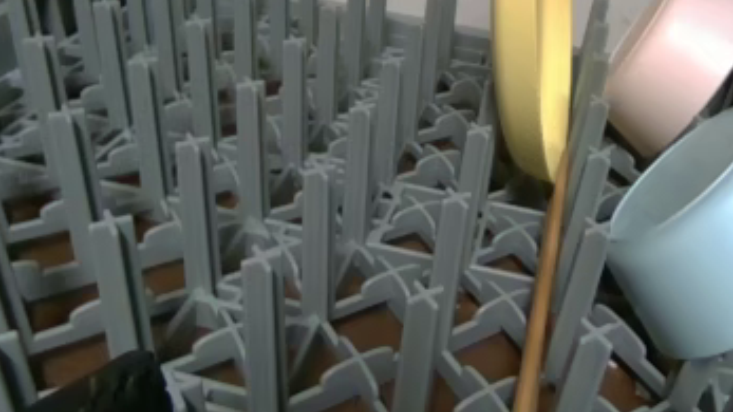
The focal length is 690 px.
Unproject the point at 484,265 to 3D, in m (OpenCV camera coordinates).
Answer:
(0.062, 0.030, 0.352)

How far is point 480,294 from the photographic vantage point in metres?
0.325

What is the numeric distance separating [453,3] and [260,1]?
151 mm

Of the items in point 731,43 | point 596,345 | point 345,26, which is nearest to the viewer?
point 596,345

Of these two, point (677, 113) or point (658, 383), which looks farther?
point (677, 113)

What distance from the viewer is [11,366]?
8.26 inches

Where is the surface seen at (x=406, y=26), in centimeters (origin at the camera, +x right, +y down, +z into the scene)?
(3.4, -14.7, 55.2)

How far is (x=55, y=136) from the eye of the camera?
28.7 centimetres

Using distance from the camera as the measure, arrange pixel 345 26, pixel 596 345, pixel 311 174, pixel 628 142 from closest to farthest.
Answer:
pixel 596 345 → pixel 311 174 → pixel 628 142 → pixel 345 26

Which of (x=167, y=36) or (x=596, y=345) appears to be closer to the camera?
(x=596, y=345)

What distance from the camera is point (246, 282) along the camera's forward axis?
22.7 centimetres

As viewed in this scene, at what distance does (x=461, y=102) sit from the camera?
0.473 m

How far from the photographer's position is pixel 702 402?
277 millimetres

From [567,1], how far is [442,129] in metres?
0.114

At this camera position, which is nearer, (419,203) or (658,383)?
(658,383)

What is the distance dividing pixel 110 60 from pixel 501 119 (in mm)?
263

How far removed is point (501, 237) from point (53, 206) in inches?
8.75

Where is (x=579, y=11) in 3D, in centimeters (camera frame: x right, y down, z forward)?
(18.3, -16.6, 55.9)

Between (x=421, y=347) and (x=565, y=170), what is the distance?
7.03 inches

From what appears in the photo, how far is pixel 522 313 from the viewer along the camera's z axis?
12.05 inches

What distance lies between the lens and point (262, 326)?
0.237 metres

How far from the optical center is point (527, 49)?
0.947 feet

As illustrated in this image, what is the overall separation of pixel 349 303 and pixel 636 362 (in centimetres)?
13.1
